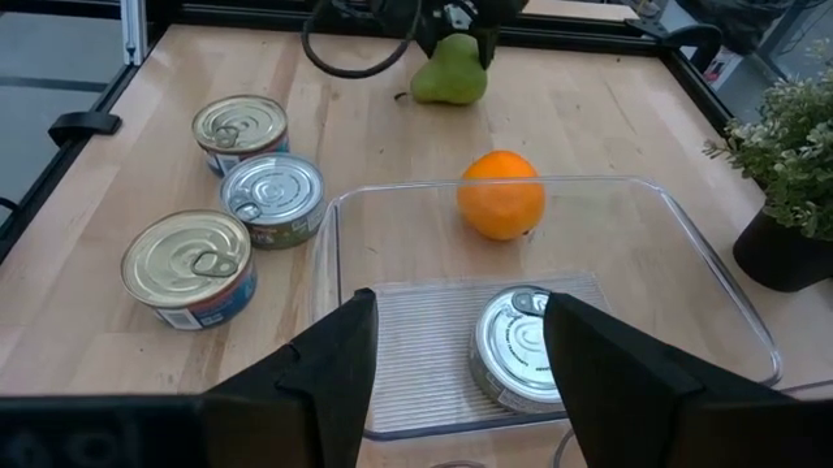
Is the green pear positioned less than 20 centimetres from the arm's fingertips? Return a boolean.
Answer: False
What is the distance that the fingertips are from the orange (centimetres)? Just the number.
Answer: 24.3
How far forward must the end effector still travel before its fingertips draw level with the can seen at [189, 277] (centimetres)? Just the number.
Answer: 15.9
